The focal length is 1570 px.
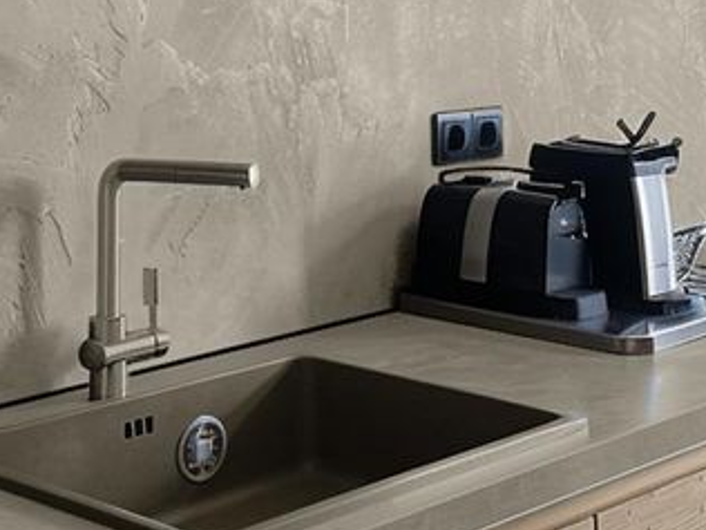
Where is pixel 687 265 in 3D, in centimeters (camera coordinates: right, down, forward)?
(50, 0, 237)

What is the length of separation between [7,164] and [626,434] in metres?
0.78

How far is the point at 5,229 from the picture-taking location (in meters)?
1.86

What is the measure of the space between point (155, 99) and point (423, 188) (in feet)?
1.78

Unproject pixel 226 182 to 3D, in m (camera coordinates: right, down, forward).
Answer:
(-0.14, -0.09, 1.74)

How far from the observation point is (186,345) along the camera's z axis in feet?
6.83

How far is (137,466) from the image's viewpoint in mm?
1897

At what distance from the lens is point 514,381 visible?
197cm

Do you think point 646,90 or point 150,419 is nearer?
point 150,419

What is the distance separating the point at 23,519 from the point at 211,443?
50cm

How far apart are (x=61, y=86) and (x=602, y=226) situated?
804 millimetres

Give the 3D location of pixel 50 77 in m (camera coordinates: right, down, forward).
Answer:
(-0.37, -0.23, 1.89)

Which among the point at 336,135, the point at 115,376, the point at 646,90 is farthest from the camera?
the point at 646,90

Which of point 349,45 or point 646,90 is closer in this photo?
point 349,45

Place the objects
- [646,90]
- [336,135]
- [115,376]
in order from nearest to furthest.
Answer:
[115,376], [336,135], [646,90]

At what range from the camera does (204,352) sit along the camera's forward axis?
210 cm

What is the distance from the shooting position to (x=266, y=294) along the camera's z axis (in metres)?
2.18

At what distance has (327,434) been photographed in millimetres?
2066

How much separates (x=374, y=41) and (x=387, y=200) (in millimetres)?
239

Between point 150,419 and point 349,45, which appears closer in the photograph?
point 150,419

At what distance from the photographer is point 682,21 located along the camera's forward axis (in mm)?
2860

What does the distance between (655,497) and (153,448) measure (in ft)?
1.96

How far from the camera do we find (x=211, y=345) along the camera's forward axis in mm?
2113
